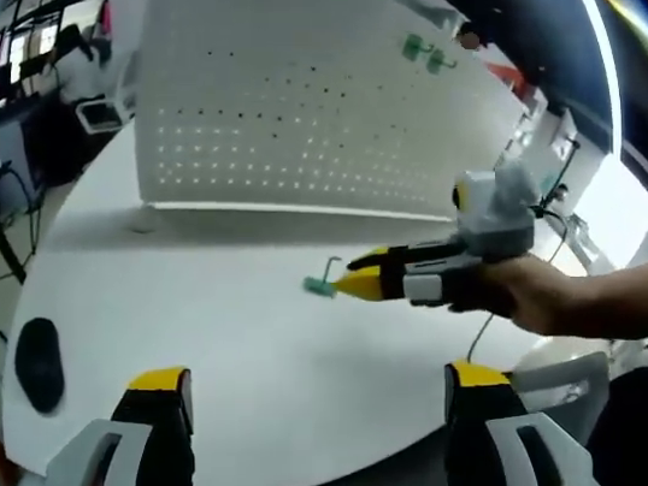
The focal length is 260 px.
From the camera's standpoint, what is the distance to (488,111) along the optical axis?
1.282 ft

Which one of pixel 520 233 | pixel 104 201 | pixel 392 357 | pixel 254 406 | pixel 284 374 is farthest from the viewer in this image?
pixel 104 201

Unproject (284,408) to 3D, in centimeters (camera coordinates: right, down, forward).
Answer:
(-3.5, 15.3, 20.0)

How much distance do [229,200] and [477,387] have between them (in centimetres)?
38.2

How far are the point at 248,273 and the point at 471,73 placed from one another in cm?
48.8

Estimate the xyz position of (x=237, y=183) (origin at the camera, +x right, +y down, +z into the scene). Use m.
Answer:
(-0.126, -0.089, 0.357)

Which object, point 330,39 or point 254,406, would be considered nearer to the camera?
point 254,406

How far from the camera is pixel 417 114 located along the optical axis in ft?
1.19

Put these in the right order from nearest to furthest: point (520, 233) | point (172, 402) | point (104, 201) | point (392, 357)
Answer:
1. point (172, 402)
2. point (520, 233)
3. point (392, 357)
4. point (104, 201)

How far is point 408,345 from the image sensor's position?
29.5cm

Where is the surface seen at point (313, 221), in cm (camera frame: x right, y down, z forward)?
(-1.7, -3.5, 42.3)

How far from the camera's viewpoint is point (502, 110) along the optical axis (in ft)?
1.30

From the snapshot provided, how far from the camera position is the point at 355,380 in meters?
0.24

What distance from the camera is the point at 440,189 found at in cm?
51.4

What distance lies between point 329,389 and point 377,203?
1.158 feet

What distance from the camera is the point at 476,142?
0.44 m

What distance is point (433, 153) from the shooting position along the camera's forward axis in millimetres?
434

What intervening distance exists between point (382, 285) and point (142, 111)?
1.112 feet

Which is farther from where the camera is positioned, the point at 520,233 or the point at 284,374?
the point at 284,374

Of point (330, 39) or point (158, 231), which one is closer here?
point (330, 39)

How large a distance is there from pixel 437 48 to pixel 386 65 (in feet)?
0.33

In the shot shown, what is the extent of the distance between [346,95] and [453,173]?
0.31m

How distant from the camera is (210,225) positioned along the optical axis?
343mm
